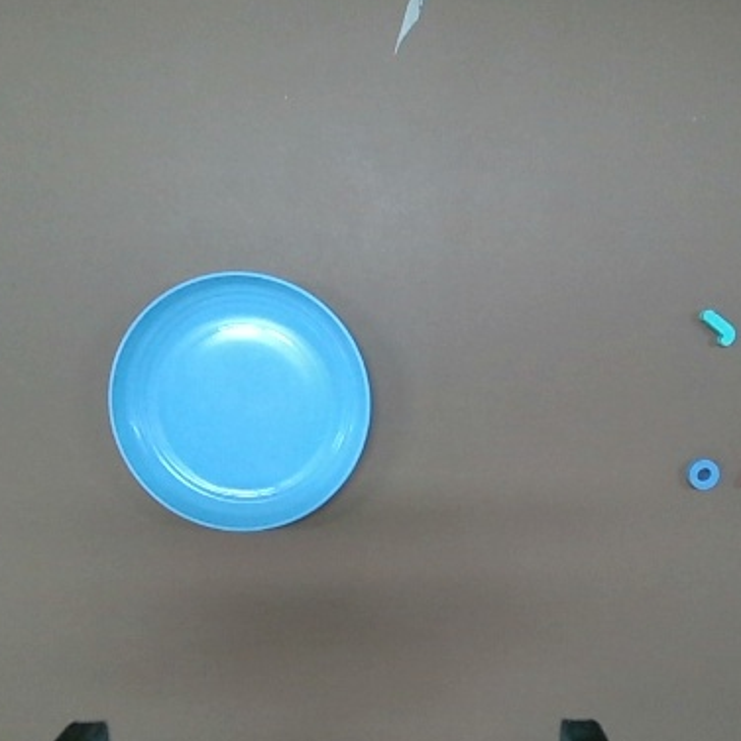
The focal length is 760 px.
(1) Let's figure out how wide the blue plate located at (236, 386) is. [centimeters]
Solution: Around 19.5 centimeters.
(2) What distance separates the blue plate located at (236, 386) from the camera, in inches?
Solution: Around 23.4 inches.
